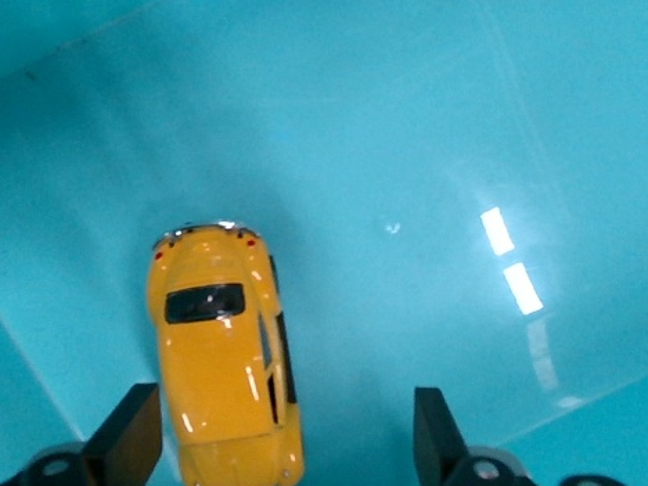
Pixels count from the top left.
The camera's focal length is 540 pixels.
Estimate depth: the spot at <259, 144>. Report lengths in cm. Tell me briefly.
19.7 centimeters.
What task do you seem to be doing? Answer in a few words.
Picking up a toy car
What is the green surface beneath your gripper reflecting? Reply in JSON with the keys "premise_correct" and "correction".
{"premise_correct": false, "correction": "The surface is blue, not green; it shows bright white reflections that look like lights."}
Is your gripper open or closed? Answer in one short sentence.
My gripper is open.
